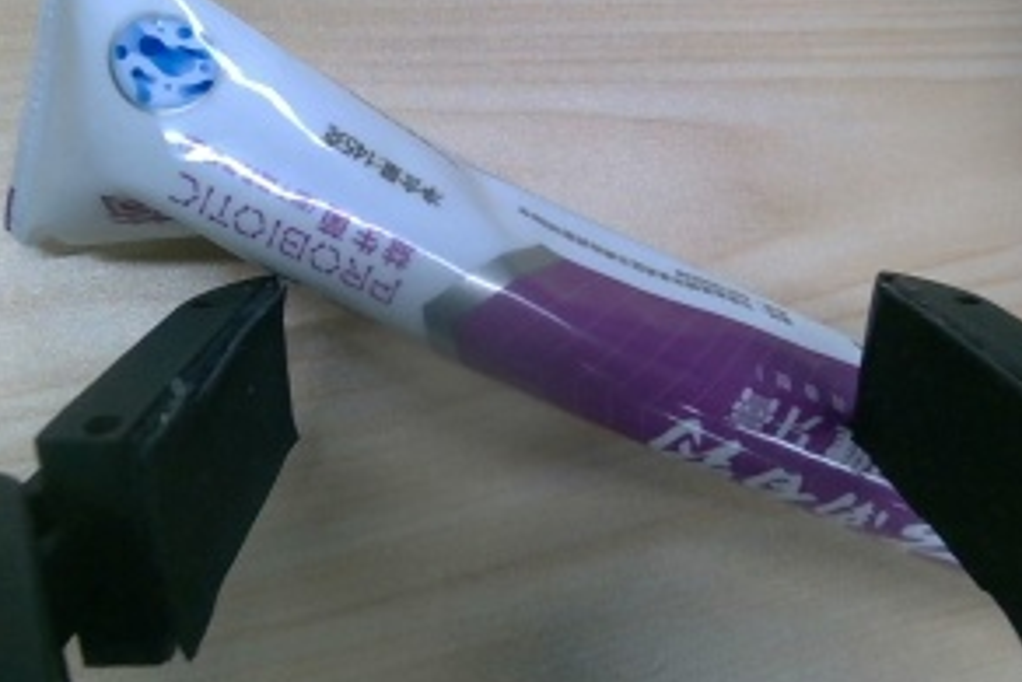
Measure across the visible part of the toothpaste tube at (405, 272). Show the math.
Real span ≈ 11.8 cm
Edge pixels: (35, 66), (867, 530)
Span in the image = √((867 − 35)² + (530 − 66)²) = 953 px
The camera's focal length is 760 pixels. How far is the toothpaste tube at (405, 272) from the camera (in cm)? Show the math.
Depth = focal length × real span / span in the image = 760 × 11.8 / 953 = 9.4 cm
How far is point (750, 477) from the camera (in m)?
0.10
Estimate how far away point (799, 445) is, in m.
0.09
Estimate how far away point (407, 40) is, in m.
0.13
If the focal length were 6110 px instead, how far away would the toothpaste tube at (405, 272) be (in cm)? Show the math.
Depth = focal length × real span / span in the image = 6110 × 11.8 / 953 = 75.7 cm
